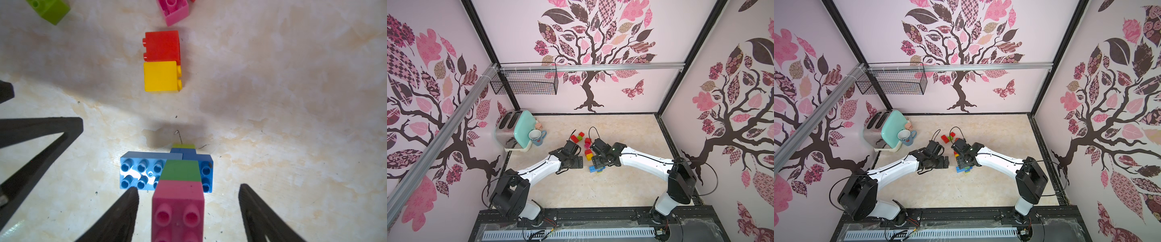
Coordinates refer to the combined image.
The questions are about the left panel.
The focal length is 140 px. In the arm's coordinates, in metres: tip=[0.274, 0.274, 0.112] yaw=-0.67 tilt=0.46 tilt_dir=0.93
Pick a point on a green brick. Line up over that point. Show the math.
Green brick: pixel (181, 170)
Going straight down, the gripper lands at: (189, 193)
Offset right in the picture ≈ -0.008 m
Offset up in the picture ≈ 0.008 m
Picture right, in the arm's axes = (cos(yaw), sin(yaw)) = (cos(-0.67), sin(-0.67)) = (0.784, -0.621)
Picture up, in the arm's axes = (-sin(yaw), cos(yaw)) = (0.621, 0.784)
Move = offset right × picture right + offset up × picture up = -0.008 × (0.784, -0.621) + 0.008 × (0.621, 0.784) = (-0.001, 0.011) m
Goal = tip + move = (0.274, 0.274) + (-0.001, 0.011) = (0.273, 0.285) m
Distance to move = √((-0.001)² + 0.011²) = 0.011 m
Already lined up (within 0.02 m)? 0.011 < 0.02, so yes
